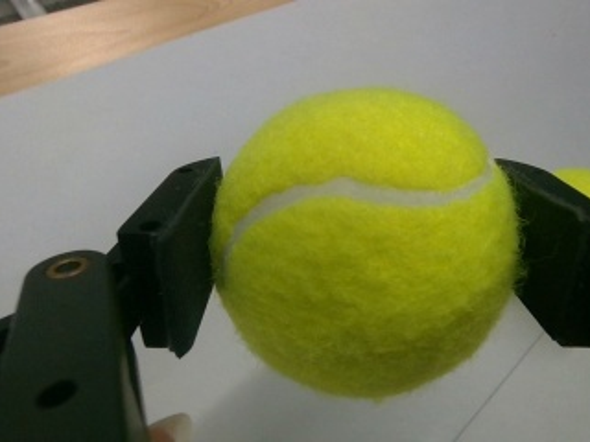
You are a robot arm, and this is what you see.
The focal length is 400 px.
(1) Taking 0.03 m as the threshold, is the ball near x=364, y=242 beyond it from the camera?
A. Yes
B. No
Solution: A
(2) Say whether the spot at pixel x=388, y=347 is located less than 0.039 m from the camera that shot this.
A. No
B. Yes
Solution: A
(3) Work out how far the spot at pixel x=375, y=124 is from the camera's viewpoint.
A. 0.05 m
B. 0.08 m
Solution: B
(4) The spot at pixel x=299, y=162 — depth?
A. 0.15 m
B. 0.08 m
Solution: B
(5) Is distance camera to the spot at pixel x=216, y=85 smaller than 0.51 m?
A. Yes
B. No
Solution: A
(6) What's the depth of the spot at pixel x=319, y=133 in this frame?
A. 0.04 m
B. 0.08 m
Solution: B
(7) Let me know how far beyond the spot at pixel x=354, y=199 the spot at pixel x=513, y=306 sits along the viewing direction.
A. 0.06 m
B. 0.09 m
C. 0.19 m
D. 0.13 m
Solution: D
